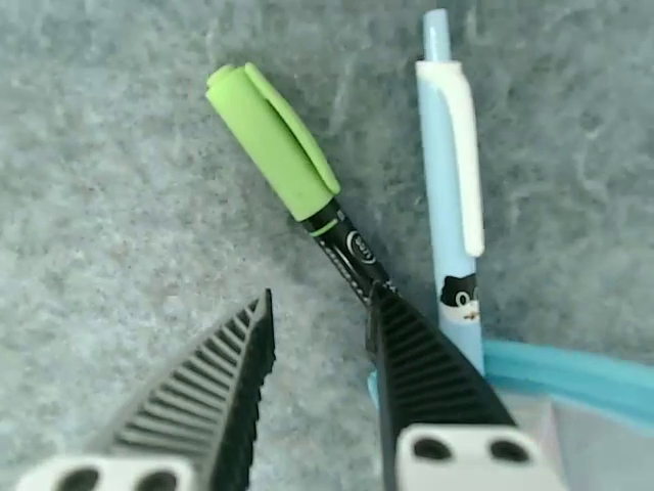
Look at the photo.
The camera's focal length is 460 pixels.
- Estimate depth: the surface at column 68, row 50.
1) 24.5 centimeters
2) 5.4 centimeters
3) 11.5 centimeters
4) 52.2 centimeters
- 3
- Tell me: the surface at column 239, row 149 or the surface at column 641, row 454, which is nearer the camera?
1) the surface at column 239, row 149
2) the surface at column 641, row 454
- 1
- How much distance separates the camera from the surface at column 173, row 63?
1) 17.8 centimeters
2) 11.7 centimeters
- 2
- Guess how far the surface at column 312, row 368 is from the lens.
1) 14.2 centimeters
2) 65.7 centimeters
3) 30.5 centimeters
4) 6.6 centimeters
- 1
